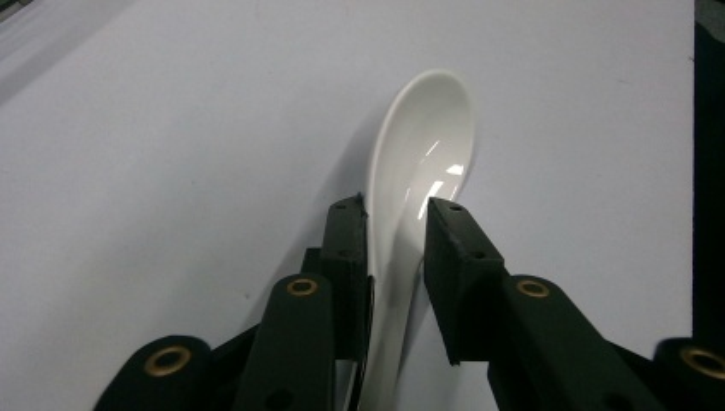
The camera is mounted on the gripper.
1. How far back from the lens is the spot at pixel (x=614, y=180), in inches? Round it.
In this image, the depth of the spot at pixel (x=614, y=180) is roughly 5 in.
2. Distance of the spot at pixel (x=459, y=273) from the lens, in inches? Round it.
The spot at pixel (x=459, y=273) is at a depth of 3 in.
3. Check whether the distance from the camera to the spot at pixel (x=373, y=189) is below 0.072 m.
no
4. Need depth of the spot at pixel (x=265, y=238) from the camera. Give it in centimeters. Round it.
The z-distance from the camera to the spot at pixel (x=265, y=238) is 11 cm.
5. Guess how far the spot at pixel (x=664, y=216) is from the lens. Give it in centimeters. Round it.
From the lens, the spot at pixel (x=664, y=216) is about 13 cm away.
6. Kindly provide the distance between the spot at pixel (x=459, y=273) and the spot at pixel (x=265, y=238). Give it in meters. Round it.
distance from the spot at pixel (x=459, y=273) to the spot at pixel (x=265, y=238) is roughly 0.06 m
